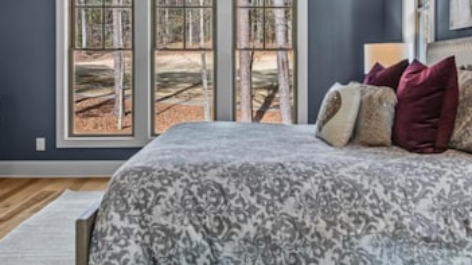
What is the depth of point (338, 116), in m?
2.359
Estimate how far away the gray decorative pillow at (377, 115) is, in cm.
225.4
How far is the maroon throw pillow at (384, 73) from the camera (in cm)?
261.5
